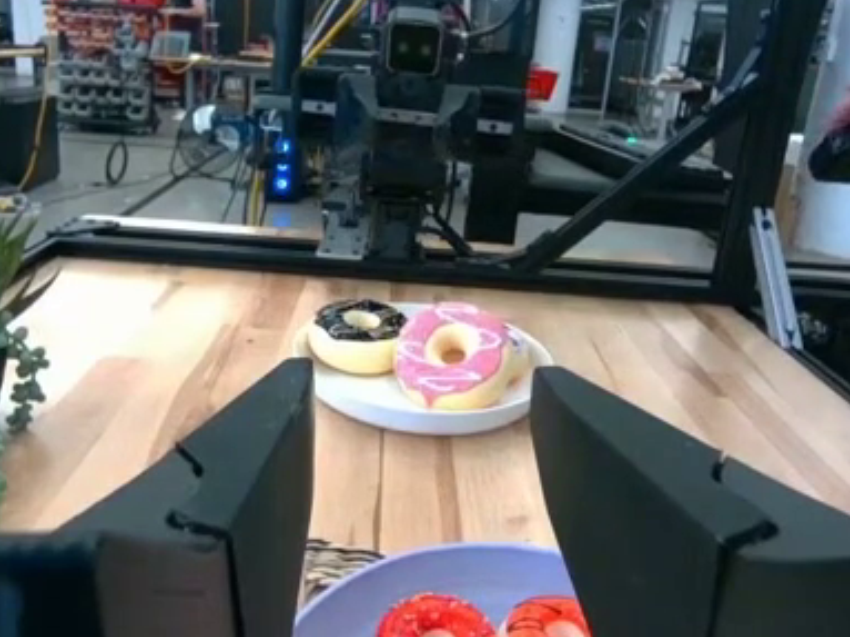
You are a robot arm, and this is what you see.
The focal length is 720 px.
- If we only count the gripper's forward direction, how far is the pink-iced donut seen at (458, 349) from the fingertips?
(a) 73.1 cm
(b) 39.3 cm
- b
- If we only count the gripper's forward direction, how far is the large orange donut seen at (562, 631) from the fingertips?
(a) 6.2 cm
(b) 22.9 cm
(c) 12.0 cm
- c
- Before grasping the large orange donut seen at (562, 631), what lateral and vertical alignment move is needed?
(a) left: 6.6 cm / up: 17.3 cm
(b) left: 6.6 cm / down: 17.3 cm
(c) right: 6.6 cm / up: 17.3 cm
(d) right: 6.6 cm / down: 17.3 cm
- d
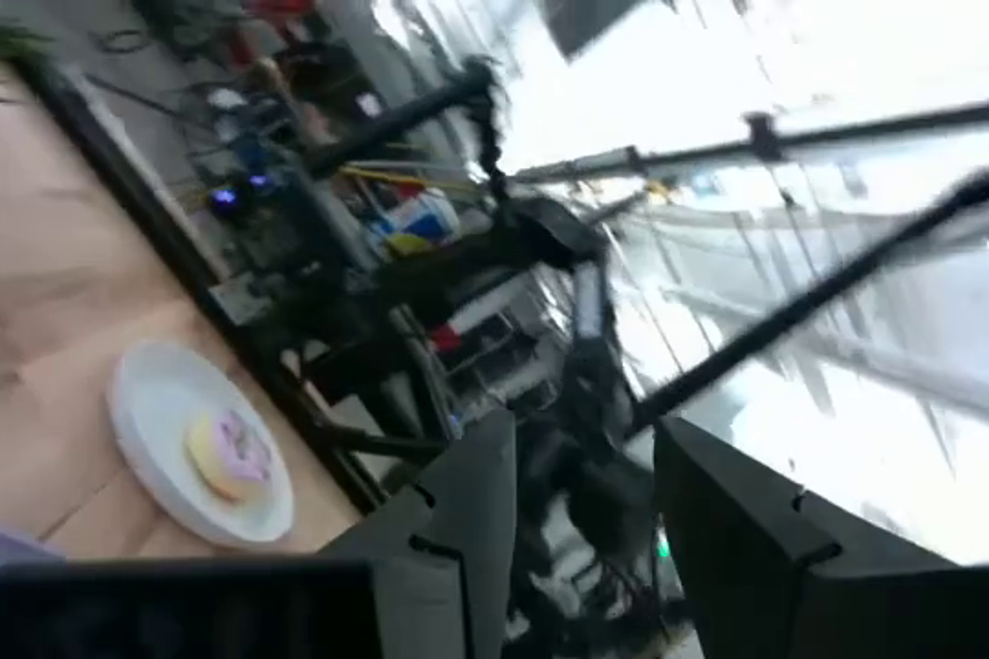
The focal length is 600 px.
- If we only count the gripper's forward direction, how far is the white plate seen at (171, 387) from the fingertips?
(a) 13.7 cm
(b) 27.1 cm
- b
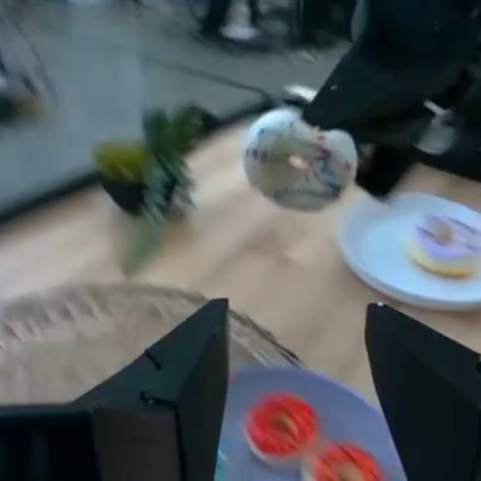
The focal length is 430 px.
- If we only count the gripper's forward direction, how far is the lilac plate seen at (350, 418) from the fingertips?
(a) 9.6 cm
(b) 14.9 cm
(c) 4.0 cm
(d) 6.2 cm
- b
